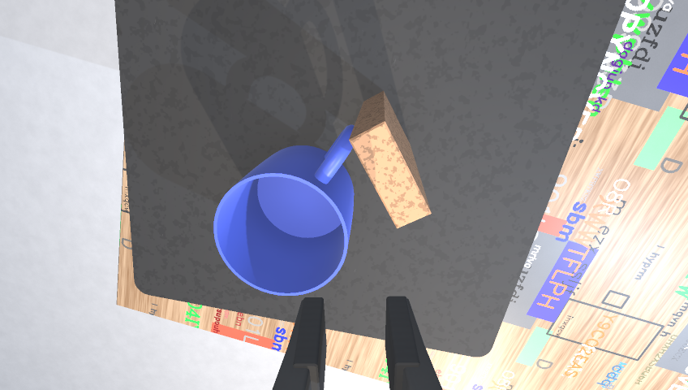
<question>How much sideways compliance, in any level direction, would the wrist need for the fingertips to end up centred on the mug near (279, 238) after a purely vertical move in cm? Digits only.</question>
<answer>5</answer>
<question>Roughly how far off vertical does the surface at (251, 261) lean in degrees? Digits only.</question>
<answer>0</answer>
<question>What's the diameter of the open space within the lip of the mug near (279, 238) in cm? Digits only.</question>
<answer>8</answer>
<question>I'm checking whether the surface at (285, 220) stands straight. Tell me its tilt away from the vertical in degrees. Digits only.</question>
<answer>90</answer>
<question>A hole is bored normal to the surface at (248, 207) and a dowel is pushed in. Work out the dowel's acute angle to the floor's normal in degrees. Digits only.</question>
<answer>88</answer>
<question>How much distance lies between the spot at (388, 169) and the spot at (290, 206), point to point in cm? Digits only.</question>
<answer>16</answer>
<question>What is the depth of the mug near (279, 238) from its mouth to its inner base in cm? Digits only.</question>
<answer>7</answer>
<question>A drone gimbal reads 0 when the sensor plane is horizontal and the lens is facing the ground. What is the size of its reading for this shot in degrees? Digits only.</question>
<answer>22</answer>
